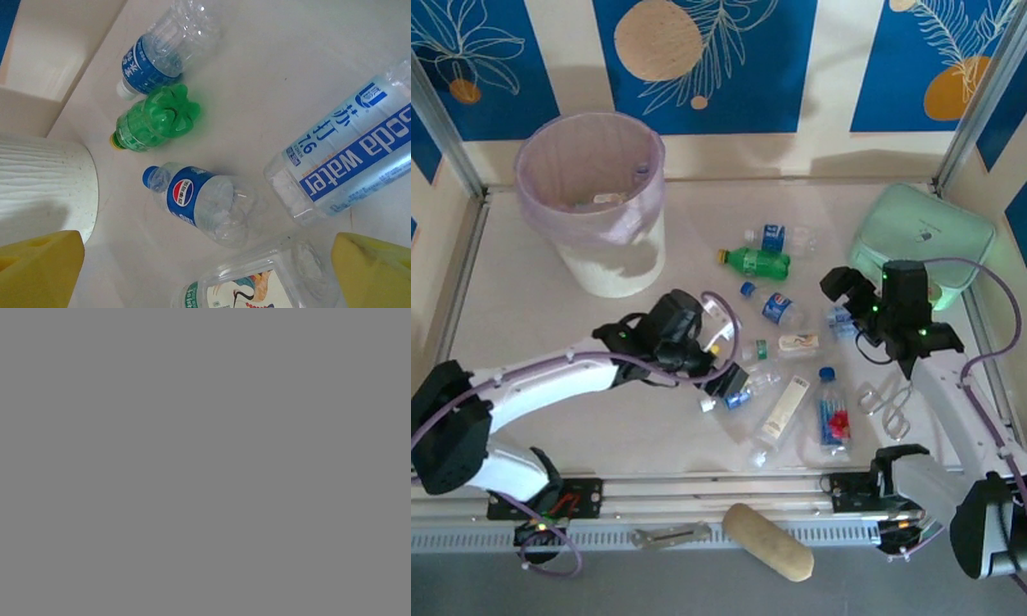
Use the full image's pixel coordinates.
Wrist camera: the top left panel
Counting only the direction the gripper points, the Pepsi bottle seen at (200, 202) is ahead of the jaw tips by 4 inches.
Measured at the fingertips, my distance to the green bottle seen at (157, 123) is 8 inches.
